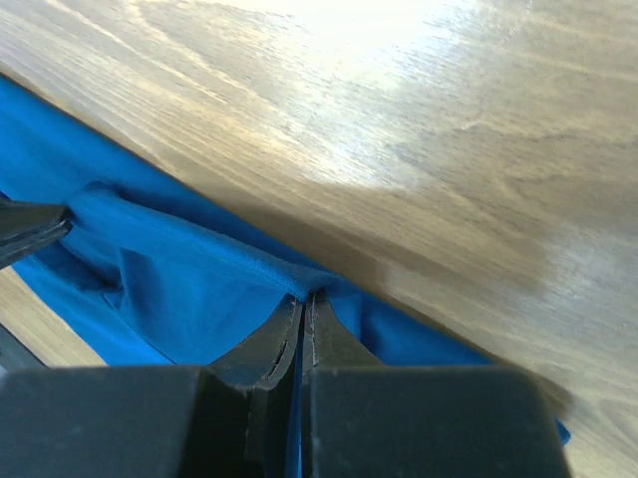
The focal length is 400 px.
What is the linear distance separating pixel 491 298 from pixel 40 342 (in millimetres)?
533

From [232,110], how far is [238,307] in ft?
0.322

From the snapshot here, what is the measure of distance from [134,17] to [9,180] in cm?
19.8

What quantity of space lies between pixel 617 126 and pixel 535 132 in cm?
2.0

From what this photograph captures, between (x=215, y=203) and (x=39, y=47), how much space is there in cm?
14.3

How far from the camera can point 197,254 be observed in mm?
191

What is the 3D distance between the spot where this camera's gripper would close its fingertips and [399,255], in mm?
40

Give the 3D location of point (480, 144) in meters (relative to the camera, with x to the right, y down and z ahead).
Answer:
(0.051, -0.031, 0.125)

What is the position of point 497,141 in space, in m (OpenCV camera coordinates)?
(0.055, -0.031, 0.122)

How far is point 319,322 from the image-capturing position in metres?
0.104

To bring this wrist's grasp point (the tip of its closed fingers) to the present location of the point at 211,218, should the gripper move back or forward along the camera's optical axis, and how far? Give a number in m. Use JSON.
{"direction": "forward", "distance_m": 0.053}

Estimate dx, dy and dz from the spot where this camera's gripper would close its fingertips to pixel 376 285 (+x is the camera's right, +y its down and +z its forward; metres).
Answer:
(0.029, 0.000, 0.022)

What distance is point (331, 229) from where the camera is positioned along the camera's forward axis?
0.559 feet

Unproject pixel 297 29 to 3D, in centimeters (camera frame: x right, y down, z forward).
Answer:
(-0.8, -7.6, 14.0)

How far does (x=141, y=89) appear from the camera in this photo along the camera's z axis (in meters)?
0.194

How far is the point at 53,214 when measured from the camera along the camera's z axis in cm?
20.9

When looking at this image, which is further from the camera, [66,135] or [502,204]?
[66,135]

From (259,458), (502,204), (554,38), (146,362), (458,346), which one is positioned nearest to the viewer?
(259,458)

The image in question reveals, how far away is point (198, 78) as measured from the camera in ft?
0.566

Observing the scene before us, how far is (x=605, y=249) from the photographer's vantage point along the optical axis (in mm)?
119

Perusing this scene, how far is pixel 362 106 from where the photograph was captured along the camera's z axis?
0.140 metres

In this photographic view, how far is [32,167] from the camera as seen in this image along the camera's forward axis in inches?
10.69

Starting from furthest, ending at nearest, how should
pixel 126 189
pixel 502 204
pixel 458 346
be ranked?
1. pixel 126 189
2. pixel 458 346
3. pixel 502 204

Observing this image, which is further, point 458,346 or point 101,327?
point 101,327

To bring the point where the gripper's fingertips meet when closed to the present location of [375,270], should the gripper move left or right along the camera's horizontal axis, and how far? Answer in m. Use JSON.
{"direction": "right", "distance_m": 0.028}

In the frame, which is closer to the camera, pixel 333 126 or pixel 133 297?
pixel 333 126

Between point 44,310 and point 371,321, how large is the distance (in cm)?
40.1
